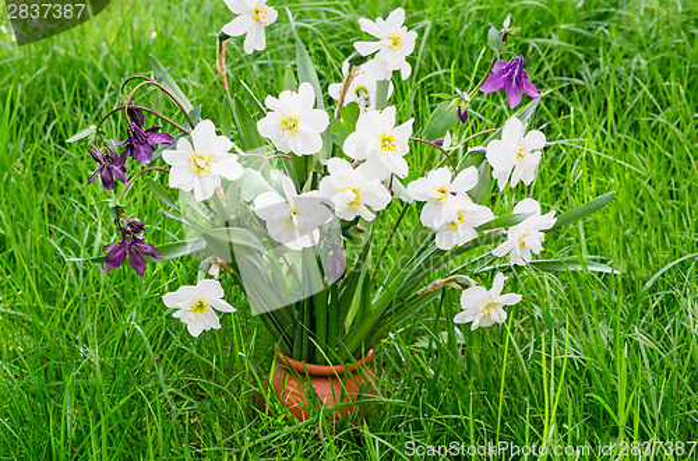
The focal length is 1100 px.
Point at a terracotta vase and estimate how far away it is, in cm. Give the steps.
Location: (321, 386)
Endpoints: (271, 384), (374, 387)
Size in pixels = sqrt((374 - 271)**2 + (387 - 384)**2) = 103 px
Physical size ~ 9.9 cm
Distance from the camera = focal length * physical size / size in pixels = 1100 * 9.9 / 103 = 105.7 cm
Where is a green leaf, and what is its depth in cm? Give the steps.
Location: (312, 80)
Endpoints: (288, 9), (328, 157)
Size in pixels = sqrt((328 - 288)**2 + (157 - 9)**2) = 153 px
Physical size ~ 14.4 cm
Distance from the camera = focal length * physical size / size in pixels = 1100 * 14.4 / 153 = 103.5 cm
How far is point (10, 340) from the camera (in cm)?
113.0
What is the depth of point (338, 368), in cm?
104.8
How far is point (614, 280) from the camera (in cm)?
124.8
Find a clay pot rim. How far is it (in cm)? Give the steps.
Location: (323, 368)
Endpoints: (277, 359), (370, 362)
Size in pixels = sqrt((370 - 277)**2 + (362 - 359)**2) = 93 px
Physical size ~ 8.9 cm
Distance from the camera = focal length * physical size / size in pixels = 1100 * 8.9 / 93 = 105.3 cm
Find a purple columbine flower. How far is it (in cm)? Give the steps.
Location: (143, 138)
Endpoints: (133, 109), (150, 161)
Size in pixels = sqrt((150 - 133)**2 + (161 - 109)**2) = 55 px
Physical size ~ 4.6 cm
Distance from the camera = focal length * physical size / size in pixels = 1100 * 4.6 / 55 = 92.0 cm
